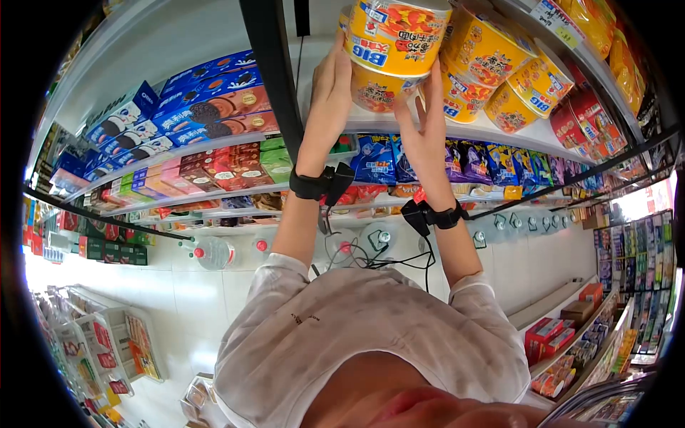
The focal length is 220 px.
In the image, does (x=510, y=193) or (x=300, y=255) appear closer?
(x=300, y=255)

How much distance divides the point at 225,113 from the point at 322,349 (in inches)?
13.38

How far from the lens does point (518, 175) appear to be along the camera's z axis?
0.66 metres

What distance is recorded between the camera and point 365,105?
335mm

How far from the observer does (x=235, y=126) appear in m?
0.29

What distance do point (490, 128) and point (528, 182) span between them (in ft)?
1.57

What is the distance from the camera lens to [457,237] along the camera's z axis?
0.35m

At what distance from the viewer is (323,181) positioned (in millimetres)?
310

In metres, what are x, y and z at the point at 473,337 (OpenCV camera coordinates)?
(0.149, 0.154, 0.226)

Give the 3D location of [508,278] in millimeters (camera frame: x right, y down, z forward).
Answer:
(1477, 582, 1722)

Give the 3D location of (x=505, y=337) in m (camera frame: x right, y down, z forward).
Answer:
(0.192, 0.154, 0.206)

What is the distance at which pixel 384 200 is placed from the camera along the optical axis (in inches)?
35.22

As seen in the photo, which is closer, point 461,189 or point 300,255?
point 300,255

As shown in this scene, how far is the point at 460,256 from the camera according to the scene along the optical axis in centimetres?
36.1

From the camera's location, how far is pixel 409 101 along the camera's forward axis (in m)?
0.34

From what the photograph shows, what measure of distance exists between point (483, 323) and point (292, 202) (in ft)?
1.10

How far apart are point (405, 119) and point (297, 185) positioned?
17.5 centimetres

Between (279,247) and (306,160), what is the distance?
0.16 meters

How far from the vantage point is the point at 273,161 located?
46.8cm

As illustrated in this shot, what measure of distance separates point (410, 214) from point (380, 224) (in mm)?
911
